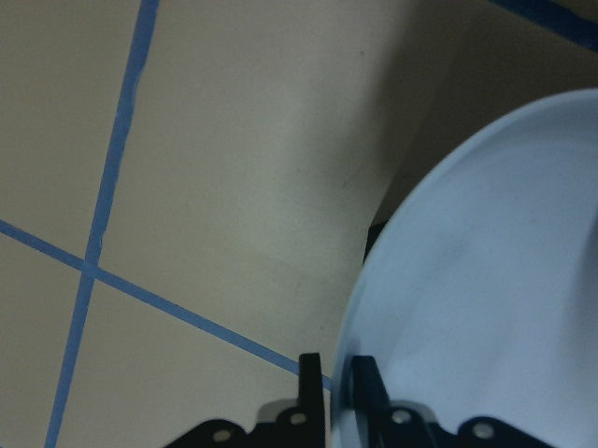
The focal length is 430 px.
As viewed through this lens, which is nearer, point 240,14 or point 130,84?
point 240,14

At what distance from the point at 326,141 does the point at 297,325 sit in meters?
0.117

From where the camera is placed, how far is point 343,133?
0.221m

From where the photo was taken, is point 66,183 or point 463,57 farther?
point 66,183

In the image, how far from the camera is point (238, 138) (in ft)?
0.762

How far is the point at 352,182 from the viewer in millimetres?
230

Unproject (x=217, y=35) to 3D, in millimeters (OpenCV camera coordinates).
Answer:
(-42, -94, 214)

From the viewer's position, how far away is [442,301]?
0.720 feet

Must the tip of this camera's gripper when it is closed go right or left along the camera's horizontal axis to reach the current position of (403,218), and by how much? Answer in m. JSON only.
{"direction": "right", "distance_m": 0.034}

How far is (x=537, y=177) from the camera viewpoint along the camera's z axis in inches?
8.04

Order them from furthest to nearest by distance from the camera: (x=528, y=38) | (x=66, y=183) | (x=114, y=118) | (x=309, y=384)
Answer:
(x=66, y=183), (x=114, y=118), (x=528, y=38), (x=309, y=384)

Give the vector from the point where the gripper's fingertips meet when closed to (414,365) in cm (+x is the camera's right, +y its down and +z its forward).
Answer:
(4.6, 1.5, 6.4)

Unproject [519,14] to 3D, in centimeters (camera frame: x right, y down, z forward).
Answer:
(9.4, -9.2, 18.7)

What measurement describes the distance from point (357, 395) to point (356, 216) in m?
0.119

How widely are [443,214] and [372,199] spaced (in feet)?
0.130

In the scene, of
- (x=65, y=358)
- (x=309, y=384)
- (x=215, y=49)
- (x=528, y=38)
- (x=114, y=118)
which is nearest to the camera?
(x=309, y=384)

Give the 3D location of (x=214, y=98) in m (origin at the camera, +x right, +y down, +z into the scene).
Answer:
(-0.045, -0.067, 0.226)

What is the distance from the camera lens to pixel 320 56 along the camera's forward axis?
0.685ft

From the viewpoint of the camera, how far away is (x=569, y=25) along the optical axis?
18.5 cm

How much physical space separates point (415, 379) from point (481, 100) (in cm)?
14.3

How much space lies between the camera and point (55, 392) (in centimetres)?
33.8

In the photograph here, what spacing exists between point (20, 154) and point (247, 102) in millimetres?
149

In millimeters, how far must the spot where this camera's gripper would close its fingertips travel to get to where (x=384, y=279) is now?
65

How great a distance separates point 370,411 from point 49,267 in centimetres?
25.7

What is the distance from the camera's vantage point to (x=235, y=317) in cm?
27.7

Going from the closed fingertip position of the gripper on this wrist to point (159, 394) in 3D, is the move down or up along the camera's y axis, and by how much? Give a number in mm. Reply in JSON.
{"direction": "down", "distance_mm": 66}

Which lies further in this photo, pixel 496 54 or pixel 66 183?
pixel 66 183
